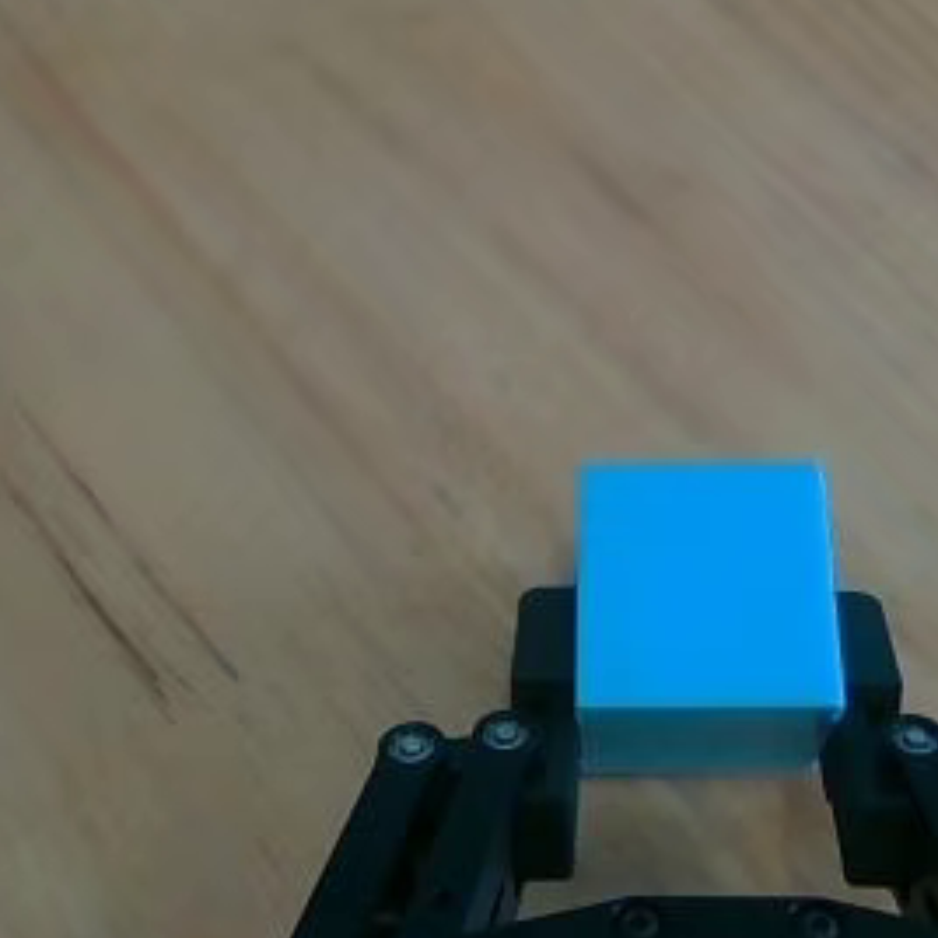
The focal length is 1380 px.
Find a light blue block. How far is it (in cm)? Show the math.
Pixel: (705, 558)
Endpoints: (710, 463), (710, 771)
Size in the image = 771 − 463 = 308 px
True size ≈ 3.6 cm
Depth = focal length × true size ÷ size in the image = 1380 × 3.6 ÷ 308 = 16.1 cm
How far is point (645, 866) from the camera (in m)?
0.175
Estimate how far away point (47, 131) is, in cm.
22.4
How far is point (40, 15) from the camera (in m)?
0.236
